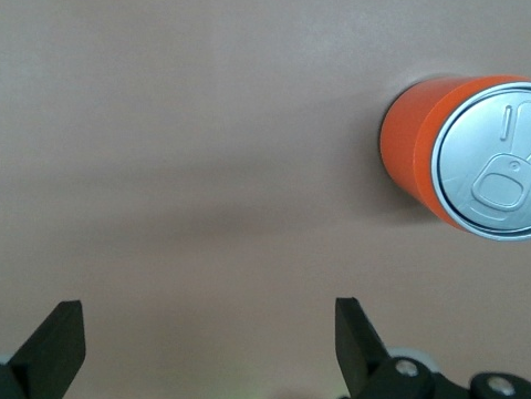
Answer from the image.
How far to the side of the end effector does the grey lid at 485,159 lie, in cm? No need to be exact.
Estimate: 27cm right.
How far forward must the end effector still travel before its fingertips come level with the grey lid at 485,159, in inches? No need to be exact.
The grey lid at 485,159: 11in.
